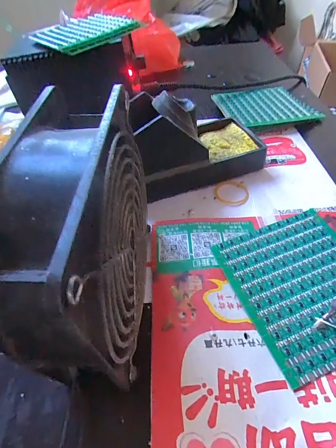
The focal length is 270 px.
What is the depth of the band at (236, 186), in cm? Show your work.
Endpoints: (214, 193), (248, 193)
Physical size: about 3.3 cm
Size in pixels = 248 - 214 = 34 px
Depth = focal length * physical size / size in pixels = 270 * 3.3 / 34 = 26.2 cm
